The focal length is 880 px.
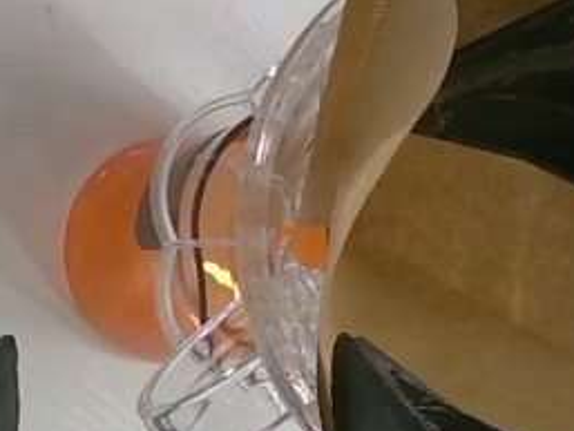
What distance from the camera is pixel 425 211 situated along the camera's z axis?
18.5 cm

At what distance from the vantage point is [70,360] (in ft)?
1.083

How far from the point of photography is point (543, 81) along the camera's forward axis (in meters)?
0.160

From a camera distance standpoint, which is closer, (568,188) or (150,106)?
(568,188)

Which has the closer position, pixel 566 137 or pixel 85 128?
pixel 566 137

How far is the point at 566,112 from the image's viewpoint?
0.165 meters

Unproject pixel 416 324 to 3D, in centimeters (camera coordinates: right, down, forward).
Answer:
(2.5, 2.2, 17.6)

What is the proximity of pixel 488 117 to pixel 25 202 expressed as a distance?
20.7 cm

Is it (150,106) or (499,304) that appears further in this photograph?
(150,106)

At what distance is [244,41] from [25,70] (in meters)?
0.094

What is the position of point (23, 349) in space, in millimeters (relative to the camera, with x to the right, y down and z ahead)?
(-101, 51, 323)

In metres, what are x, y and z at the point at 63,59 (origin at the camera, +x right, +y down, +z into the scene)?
(-0.088, -0.061, 0.338)

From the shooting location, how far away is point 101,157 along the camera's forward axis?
1.120 feet

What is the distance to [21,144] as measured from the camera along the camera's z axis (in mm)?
328

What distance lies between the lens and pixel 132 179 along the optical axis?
32.5 cm

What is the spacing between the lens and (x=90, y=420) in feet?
1.088

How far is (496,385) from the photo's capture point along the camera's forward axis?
0.169 metres

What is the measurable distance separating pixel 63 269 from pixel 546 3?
8.75 inches

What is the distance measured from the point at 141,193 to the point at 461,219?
0.161m

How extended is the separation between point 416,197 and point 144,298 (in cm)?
15.1
